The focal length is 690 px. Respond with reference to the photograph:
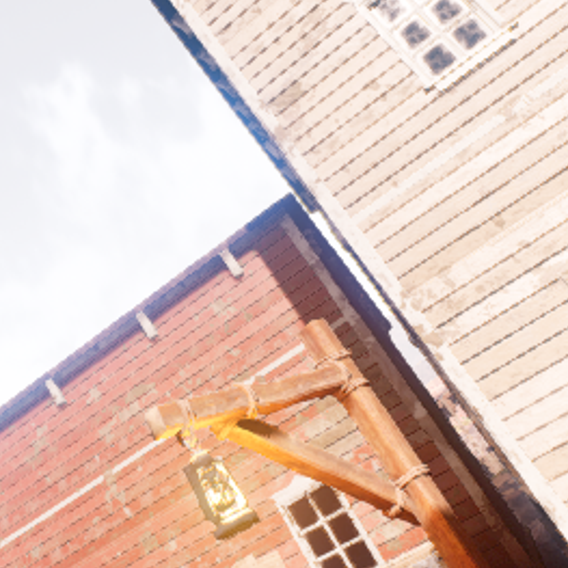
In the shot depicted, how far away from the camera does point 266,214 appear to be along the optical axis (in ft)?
37.0

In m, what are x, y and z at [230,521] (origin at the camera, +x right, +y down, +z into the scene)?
(-0.28, 1.15, 3.25)

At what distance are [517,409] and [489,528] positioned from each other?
3.20 metres

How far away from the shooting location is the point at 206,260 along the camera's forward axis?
11.4 metres

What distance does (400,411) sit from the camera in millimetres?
10195

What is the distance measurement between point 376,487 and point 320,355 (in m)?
0.90

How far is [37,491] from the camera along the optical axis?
1139 centimetres

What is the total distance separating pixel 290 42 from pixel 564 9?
111 inches

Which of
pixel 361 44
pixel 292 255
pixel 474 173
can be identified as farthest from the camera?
pixel 292 255

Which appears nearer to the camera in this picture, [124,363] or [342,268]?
[124,363]

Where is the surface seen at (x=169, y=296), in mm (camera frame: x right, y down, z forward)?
(-2015, 248, 11621)

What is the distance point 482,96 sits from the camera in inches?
314

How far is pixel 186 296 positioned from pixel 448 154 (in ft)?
17.0

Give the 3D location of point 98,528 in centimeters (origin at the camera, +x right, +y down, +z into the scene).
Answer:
(-313, 411, 1092)

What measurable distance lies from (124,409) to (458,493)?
527 cm

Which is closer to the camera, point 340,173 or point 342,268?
point 340,173

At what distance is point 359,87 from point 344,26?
83 centimetres

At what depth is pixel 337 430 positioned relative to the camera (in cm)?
1034

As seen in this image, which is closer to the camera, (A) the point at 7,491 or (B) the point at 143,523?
(B) the point at 143,523

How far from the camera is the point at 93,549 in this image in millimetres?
10852

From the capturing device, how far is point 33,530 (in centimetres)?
1122

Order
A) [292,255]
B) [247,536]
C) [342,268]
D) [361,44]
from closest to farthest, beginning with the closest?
[361,44] < [247,536] < [292,255] < [342,268]

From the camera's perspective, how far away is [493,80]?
7981mm
